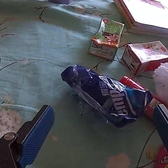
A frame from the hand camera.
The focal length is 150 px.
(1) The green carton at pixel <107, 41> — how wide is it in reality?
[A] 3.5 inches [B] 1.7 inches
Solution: B
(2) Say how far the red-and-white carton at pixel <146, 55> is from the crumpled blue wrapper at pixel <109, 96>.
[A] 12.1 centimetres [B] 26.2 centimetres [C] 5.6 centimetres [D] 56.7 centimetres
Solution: A
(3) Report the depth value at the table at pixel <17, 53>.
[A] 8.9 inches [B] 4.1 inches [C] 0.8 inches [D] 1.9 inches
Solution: A
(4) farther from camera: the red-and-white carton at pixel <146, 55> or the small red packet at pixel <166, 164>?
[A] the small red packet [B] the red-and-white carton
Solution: B
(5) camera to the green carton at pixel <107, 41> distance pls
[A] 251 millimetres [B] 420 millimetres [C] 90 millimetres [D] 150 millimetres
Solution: A
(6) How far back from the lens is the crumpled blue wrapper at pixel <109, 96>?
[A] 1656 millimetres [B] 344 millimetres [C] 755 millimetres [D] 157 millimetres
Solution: D
